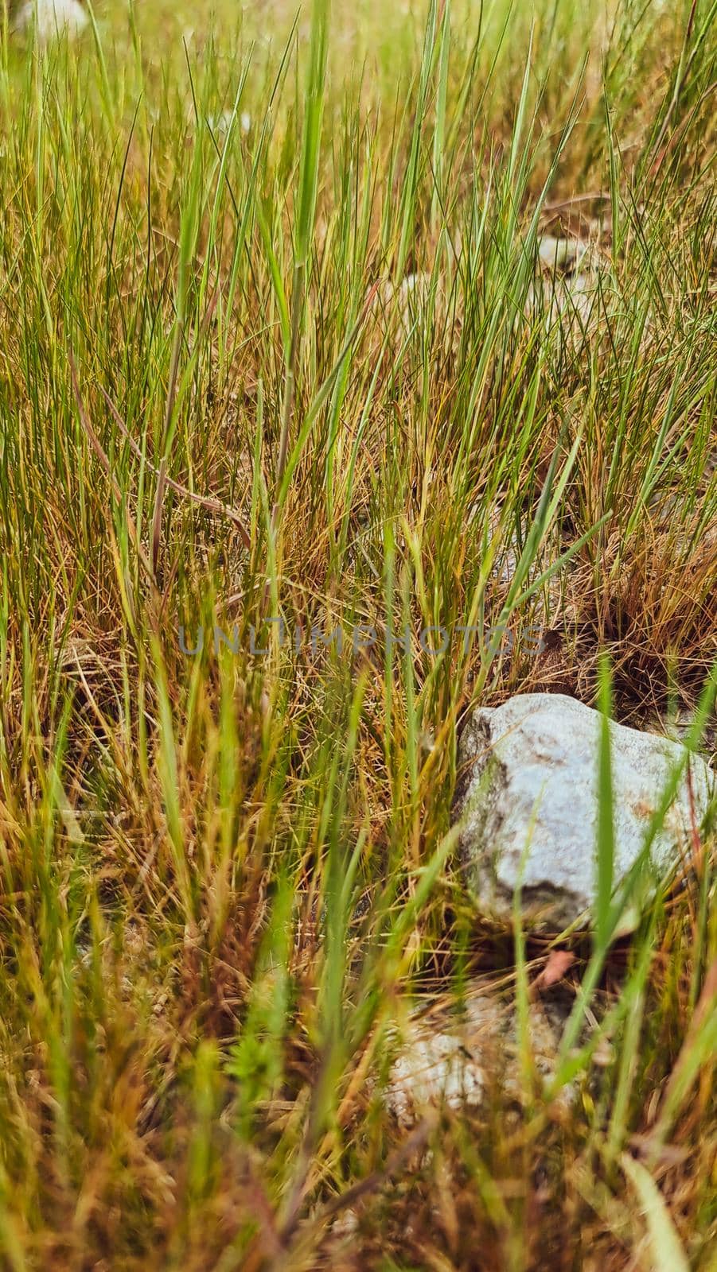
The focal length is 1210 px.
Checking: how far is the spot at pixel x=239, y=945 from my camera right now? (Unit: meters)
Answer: 0.691 meters
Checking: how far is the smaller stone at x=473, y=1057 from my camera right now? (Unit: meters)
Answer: 0.674 meters
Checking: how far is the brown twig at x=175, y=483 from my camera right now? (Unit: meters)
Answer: 0.809 meters
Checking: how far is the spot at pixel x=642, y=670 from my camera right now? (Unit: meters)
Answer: 0.941 meters
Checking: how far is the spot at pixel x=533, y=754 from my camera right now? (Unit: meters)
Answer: 0.761 meters
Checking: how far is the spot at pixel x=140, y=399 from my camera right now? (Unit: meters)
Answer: 0.924 meters
